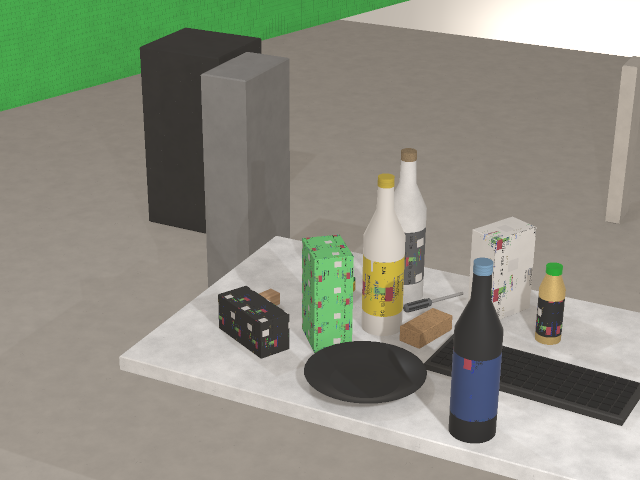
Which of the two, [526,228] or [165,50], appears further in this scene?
[165,50]

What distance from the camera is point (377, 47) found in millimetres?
6521

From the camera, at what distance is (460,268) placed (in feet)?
13.332

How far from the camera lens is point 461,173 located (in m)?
4.852

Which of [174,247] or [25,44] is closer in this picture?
[174,247]

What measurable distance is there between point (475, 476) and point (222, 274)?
1135mm

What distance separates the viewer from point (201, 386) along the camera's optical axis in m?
2.137

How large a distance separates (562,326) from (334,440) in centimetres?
98.9

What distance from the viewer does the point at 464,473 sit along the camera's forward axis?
118.47 inches

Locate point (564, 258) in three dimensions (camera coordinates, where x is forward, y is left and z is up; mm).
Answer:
(4139, -822, -62)

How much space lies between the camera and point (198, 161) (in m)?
4.200

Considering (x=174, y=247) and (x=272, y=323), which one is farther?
(x=174, y=247)

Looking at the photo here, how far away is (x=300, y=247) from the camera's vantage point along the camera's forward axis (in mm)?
2626

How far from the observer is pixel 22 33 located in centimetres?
548.1

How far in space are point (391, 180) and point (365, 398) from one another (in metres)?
0.389

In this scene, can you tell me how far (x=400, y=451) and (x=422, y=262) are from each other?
0.867 m

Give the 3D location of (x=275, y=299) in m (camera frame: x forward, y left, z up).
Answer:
(2.371, 0.086, -0.115)
